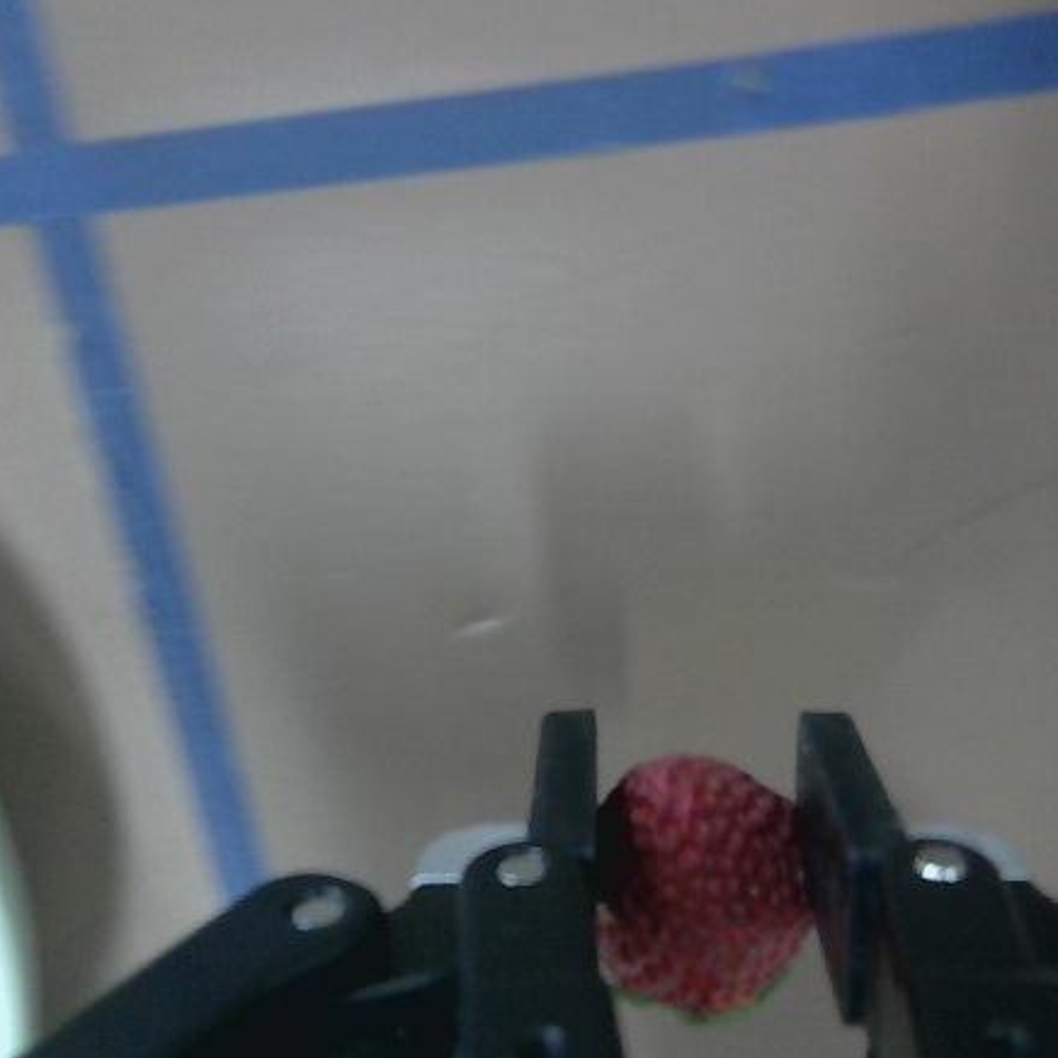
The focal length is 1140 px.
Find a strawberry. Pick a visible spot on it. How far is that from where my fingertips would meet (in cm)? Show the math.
Where the fingertips would meet: at (700, 792), depth ≈ 15.9 cm
Strawberry: at (700, 884), depth ≈ 13.6 cm
Forward = object depth − fingertip depth = 13.6 − 15.9 = -2.3 cm
Right of the fingertips ≈ -0.2 cm
Down from the fingertips ≈ 0.5 cm
Distance = √(forward² + right² + down²) = √((-2.3)² + (-0.2)² + 0.5²) = 2.4 cm
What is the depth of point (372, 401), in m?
0.17
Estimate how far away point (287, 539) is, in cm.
17.7
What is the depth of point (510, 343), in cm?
16.5
